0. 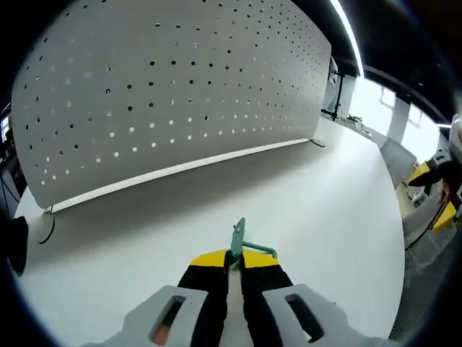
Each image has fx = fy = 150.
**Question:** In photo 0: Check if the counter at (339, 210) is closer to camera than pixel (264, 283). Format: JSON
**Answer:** {"result": false}

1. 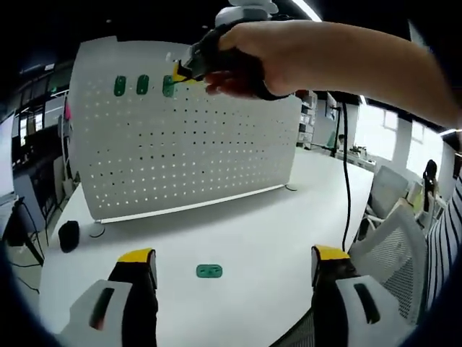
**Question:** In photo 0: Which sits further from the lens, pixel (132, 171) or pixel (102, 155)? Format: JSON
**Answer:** {"result": "pixel (132, 171)"}

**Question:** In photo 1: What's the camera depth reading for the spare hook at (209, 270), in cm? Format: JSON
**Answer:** {"result_cm": 22.4}

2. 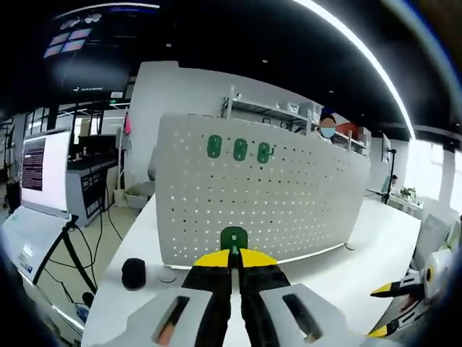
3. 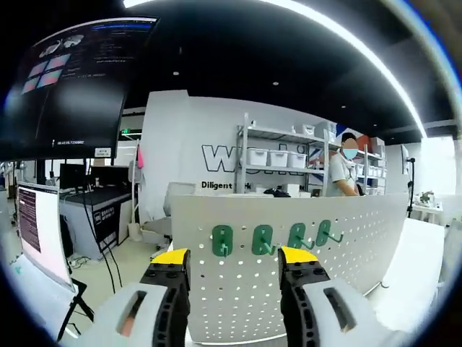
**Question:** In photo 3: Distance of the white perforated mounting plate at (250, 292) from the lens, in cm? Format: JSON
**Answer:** {"result_cm": 18.9}

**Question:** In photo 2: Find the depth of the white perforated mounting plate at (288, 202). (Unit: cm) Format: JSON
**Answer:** {"result_cm": 35.9}

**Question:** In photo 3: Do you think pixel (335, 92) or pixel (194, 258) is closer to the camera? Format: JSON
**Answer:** {"result": "pixel (194, 258)"}

